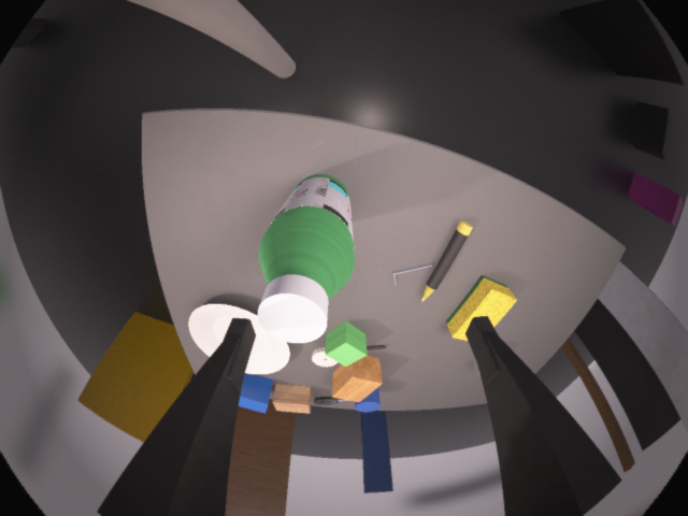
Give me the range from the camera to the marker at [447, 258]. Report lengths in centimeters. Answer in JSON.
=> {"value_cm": 25.1}
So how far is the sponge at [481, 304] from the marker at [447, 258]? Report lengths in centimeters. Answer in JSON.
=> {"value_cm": 8.0}
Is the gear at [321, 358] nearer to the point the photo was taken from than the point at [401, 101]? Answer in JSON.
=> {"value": true}
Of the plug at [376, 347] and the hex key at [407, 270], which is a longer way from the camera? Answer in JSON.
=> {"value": "plug"}
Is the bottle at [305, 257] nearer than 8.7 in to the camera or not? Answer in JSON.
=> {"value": true}
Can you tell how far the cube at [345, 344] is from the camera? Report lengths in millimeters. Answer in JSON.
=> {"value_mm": 285}
